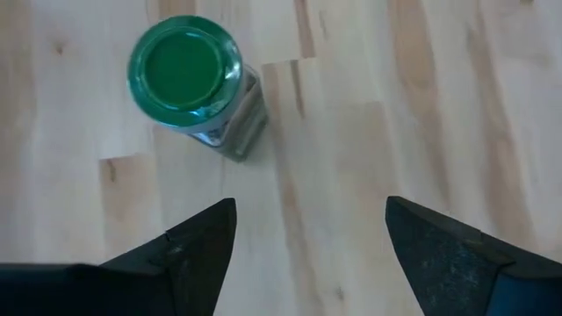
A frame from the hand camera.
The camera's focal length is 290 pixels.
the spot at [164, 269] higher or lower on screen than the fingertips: lower
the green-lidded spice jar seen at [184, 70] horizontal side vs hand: left
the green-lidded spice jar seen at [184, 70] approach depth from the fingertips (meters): 0.012
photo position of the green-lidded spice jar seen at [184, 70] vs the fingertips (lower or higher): higher
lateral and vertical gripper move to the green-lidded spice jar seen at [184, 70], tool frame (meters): 0.046 left, then 0.051 up
